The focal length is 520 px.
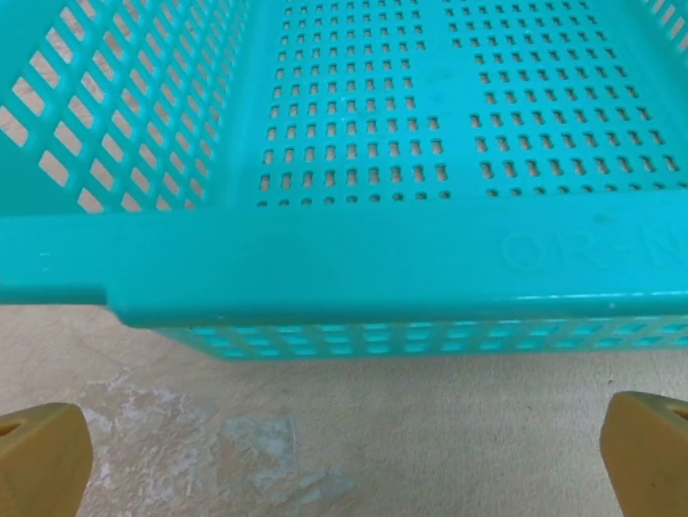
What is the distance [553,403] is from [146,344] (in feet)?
0.433

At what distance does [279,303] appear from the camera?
71 mm

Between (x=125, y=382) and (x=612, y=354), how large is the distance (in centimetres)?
15.5

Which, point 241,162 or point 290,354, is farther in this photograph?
point 241,162

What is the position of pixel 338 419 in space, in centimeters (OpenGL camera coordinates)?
(-0.2, -4.8, -15.8)

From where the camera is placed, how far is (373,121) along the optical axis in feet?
0.752

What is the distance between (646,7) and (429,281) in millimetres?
253

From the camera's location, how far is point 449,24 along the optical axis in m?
0.270

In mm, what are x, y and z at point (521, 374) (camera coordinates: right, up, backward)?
(54, -35, -162)

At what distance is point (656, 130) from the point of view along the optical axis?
21.1 cm

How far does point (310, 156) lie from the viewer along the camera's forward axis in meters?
0.221

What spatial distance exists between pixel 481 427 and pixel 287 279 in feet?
0.343

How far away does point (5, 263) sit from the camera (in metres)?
0.077

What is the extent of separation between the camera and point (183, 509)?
147mm

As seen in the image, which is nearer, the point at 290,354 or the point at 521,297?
the point at 521,297

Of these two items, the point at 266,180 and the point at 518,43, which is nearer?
the point at 266,180

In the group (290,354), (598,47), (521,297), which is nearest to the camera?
(521,297)

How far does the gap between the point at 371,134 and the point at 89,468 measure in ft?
0.549

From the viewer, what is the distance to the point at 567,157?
20.7 centimetres

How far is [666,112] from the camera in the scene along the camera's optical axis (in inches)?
8.50

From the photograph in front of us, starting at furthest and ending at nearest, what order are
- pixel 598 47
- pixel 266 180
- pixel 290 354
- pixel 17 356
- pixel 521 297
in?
pixel 598 47 > pixel 266 180 > pixel 17 356 > pixel 290 354 > pixel 521 297

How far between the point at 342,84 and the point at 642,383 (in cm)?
17.5

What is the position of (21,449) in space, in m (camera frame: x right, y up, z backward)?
(-0.048, -0.028, -0.077)
